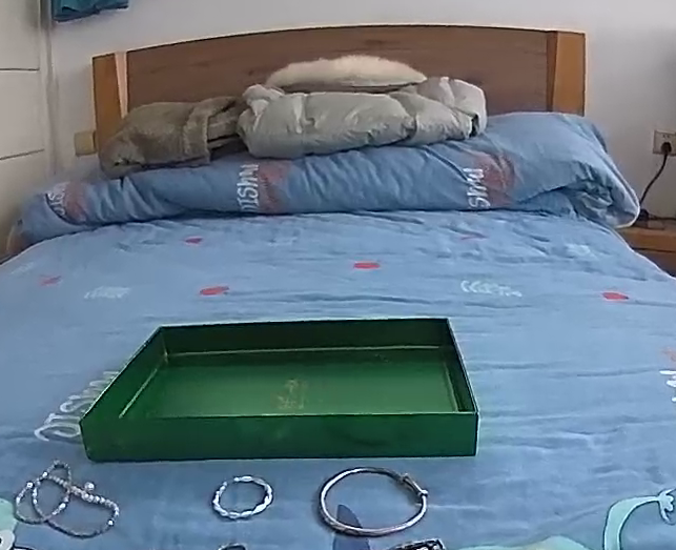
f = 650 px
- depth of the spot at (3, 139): 6.1 ft.
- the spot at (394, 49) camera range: 6.3 ft.
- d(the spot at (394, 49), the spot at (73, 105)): 3.6 ft.
